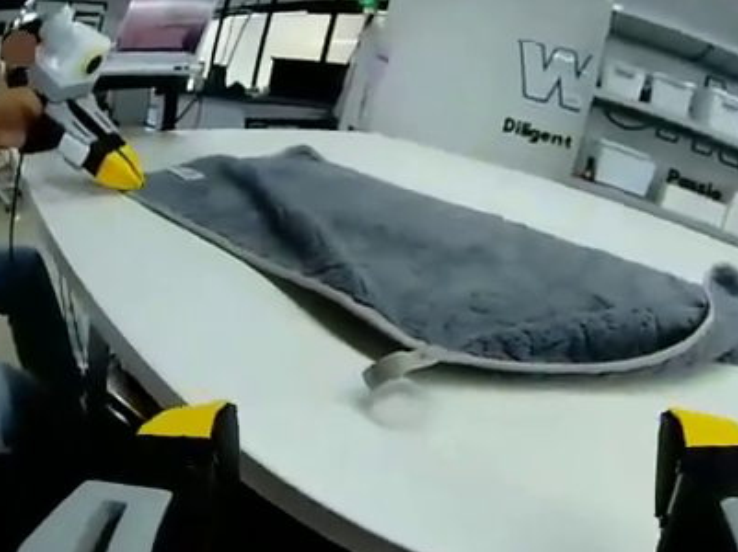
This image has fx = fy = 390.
Ranking the surface at x=510, y=357 and the surface at x=311, y=418 by depth, the farther comes out as the surface at x=510, y=357.
Relative to the camera, the surface at x=273, y=451 sits at a depth of 12.0 cm.
Between the surface at x=507, y=214 and the surface at x=148, y=433, the one that comes first in depth is the surface at x=148, y=433.
Between the surface at x=606, y=177 and the surface at x=188, y=311, the one lying at greater depth is the surface at x=606, y=177.
The real-world distance between the surface at x=188, y=311 and the surface at x=510, y=357 is approximately 16.1 cm.
Straight-line distance, the surface at x=606, y=177 to the surface at x=311, y=418: 246.8 cm.
